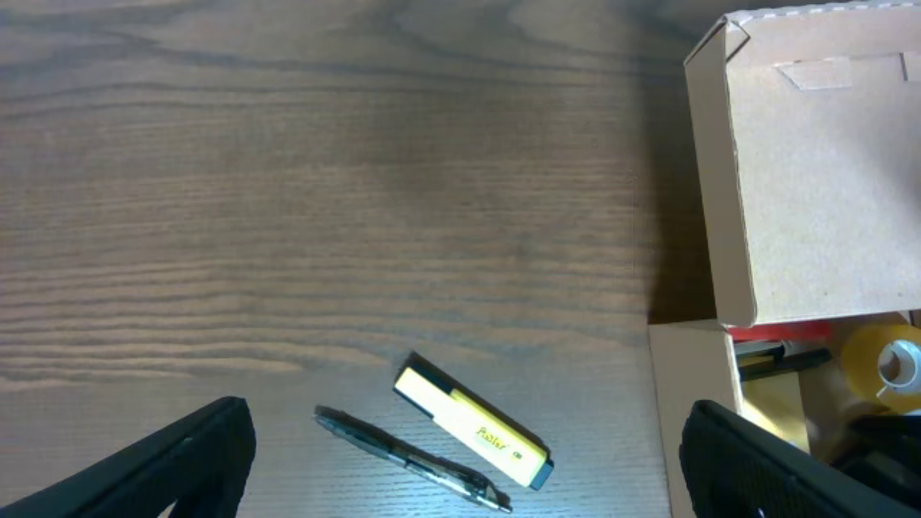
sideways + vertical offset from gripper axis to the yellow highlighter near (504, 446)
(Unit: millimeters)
right 26, down 169
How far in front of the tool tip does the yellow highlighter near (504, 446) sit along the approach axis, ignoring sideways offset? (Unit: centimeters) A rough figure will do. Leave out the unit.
15
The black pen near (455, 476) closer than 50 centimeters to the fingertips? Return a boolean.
true
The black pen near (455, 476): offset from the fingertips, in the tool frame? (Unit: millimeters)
left 5, down 192, forward 142
